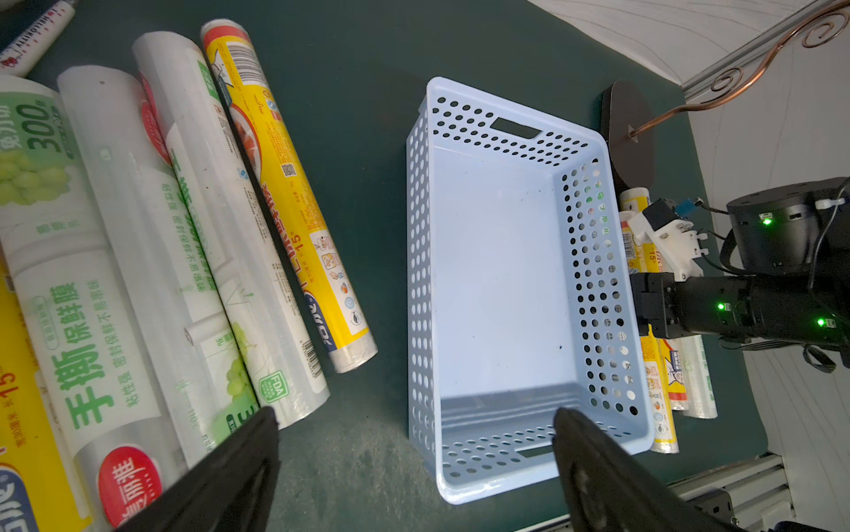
Query: To nudge the white roll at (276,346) with the gripper, which way should the gripper head, right or left, from the camera's view?
Result: Left
Query: In which direction, left or right, would the white roll travel across the frame if it were taken away from the middle?
Result: Left
